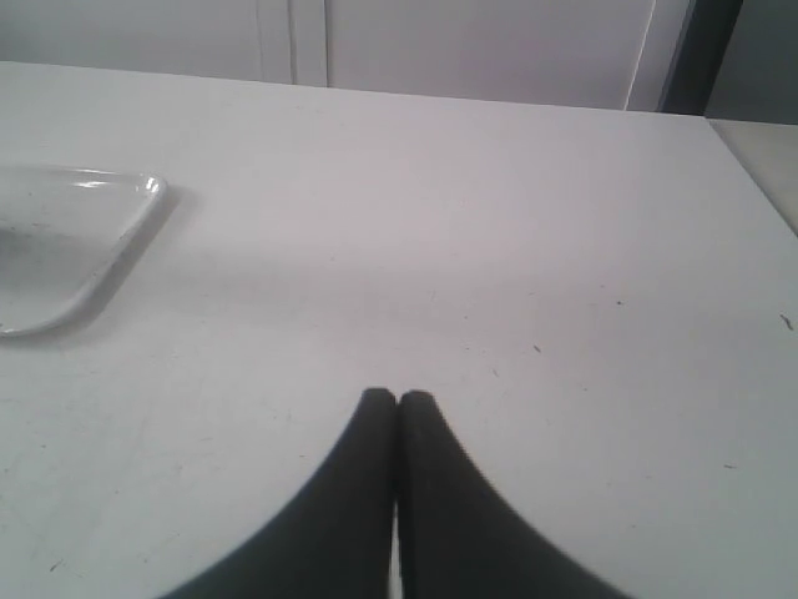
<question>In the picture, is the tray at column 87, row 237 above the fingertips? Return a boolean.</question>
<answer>True.</answer>
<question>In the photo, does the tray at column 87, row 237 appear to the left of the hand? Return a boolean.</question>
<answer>True</answer>
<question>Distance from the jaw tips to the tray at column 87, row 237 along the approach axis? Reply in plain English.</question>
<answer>The along-axis distance from the fingertips to the tray at column 87, row 237 works out to 12.6 inches.</answer>
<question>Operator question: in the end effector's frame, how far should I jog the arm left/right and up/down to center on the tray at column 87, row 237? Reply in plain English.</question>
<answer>To line the gripper up with the tray at column 87, row 237 in its own frame, it should move 8.4 inches to the left and 2.3 inches down.</answer>
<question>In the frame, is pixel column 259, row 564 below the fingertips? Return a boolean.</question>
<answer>True.</answer>
